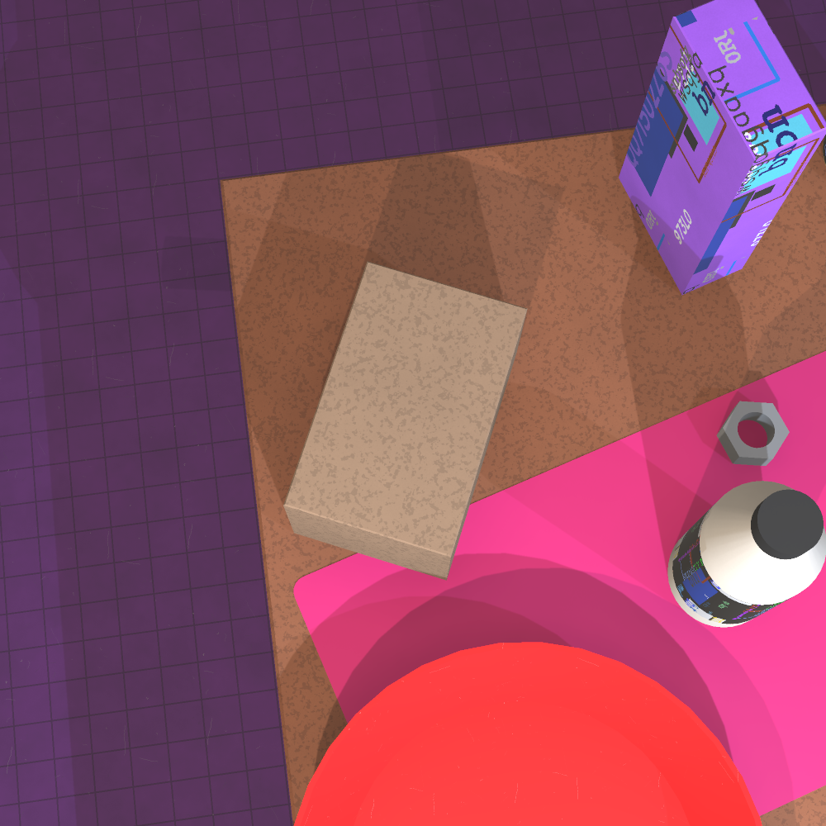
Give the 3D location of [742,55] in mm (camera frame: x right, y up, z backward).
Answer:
(155, 168, -677)

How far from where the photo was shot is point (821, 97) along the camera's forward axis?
5.662ft

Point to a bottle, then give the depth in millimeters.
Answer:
[747, 554], 671 millimeters

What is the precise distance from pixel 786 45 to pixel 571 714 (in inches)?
47.53

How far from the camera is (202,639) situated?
1.548 m

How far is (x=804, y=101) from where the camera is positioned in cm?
67.0

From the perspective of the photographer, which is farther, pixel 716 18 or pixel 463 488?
pixel 463 488

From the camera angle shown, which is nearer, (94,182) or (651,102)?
(651,102)

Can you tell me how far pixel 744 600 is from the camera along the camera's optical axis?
27.47 inches

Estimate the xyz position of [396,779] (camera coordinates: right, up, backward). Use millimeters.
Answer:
(-9, -193, -758)

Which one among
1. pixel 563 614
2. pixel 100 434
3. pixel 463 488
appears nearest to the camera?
pixel 463 488

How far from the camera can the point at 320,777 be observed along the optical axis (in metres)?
0.720

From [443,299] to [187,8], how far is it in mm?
1127

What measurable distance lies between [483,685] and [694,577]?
0.408ft

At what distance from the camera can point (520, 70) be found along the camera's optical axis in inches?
68.22

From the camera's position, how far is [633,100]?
5.653 feet

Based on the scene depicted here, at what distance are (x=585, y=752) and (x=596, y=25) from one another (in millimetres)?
1191

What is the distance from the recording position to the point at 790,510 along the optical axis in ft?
2.137
